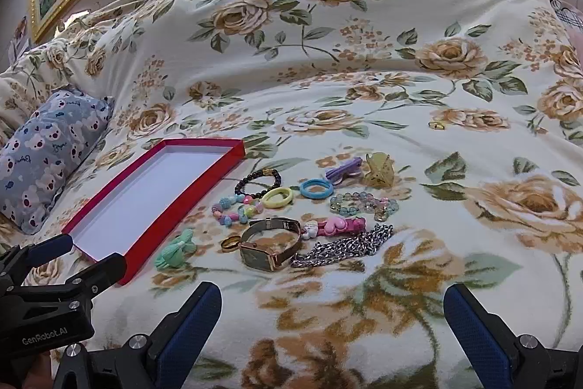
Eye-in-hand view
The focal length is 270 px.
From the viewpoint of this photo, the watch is 9 inches away.
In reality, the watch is 2 inches wide.
